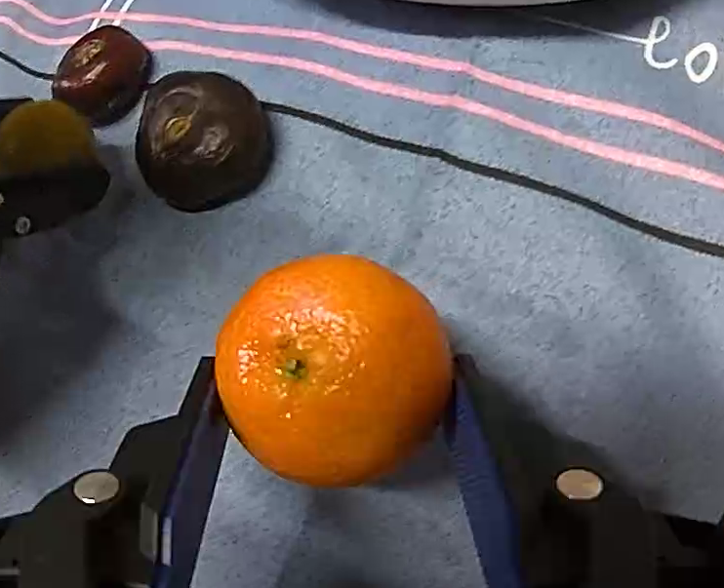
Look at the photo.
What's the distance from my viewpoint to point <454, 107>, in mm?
178 mm.

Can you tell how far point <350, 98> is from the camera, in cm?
18.9 cm.

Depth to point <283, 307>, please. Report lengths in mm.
106 mm.

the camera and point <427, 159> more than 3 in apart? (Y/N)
Y.

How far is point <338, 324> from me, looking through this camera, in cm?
10.2 cm.

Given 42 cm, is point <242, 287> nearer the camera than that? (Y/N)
Y.

